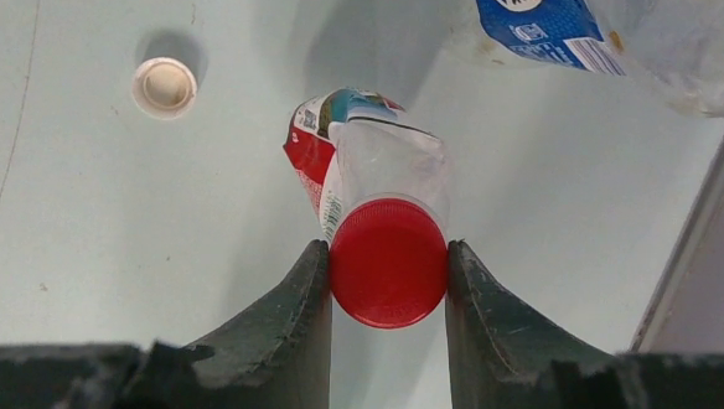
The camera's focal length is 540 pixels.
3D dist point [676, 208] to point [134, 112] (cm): 36.5
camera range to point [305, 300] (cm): 10.1
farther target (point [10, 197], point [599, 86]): point [599, 86]
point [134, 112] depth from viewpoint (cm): 27.7
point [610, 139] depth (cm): 34.7
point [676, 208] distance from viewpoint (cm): 37.8
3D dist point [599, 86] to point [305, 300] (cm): 29.9
